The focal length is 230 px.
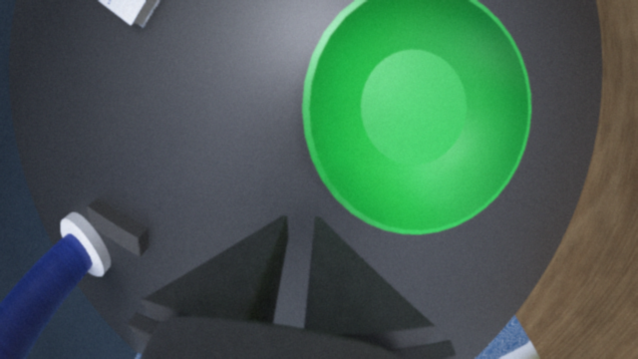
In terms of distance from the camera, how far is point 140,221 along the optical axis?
0.170 m

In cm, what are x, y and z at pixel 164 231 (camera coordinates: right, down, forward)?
(-13.8, 4.7, 17.3)

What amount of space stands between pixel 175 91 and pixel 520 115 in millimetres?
224

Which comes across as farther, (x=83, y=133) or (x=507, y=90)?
(x=83, y=133)

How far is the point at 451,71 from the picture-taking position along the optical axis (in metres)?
0.119

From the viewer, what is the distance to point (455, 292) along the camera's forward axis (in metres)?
0.207

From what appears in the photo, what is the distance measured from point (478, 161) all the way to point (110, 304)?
1.790 ft

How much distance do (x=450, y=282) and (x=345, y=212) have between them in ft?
0.492

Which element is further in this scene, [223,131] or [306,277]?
[306,277]

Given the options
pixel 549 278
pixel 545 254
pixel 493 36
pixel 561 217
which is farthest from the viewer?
pixel 549 278

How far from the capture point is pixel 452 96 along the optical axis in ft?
0.412

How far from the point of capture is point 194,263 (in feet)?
0.612

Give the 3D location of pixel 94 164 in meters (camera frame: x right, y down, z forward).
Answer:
(-0.214, -0.015, 0.146)

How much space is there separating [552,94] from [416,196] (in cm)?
17.2

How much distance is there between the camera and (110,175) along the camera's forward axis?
0.495 ft

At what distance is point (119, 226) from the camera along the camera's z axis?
0.499 ft

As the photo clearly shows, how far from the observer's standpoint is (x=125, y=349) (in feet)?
1.023
